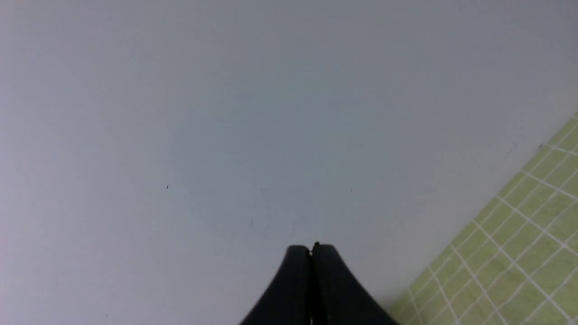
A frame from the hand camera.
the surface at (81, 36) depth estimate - 57.8 cm
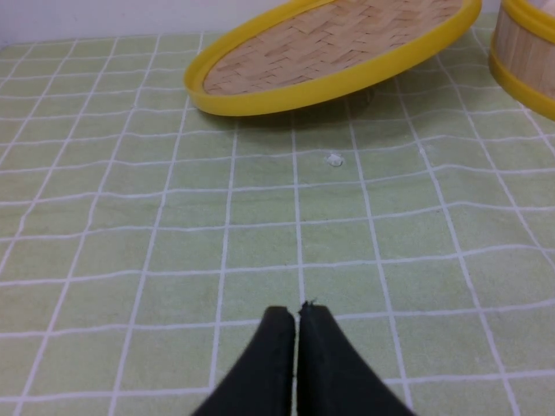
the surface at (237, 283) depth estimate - 31.0 cm
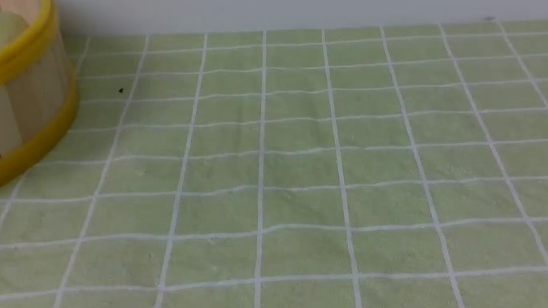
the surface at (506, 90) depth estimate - 50.5 cm
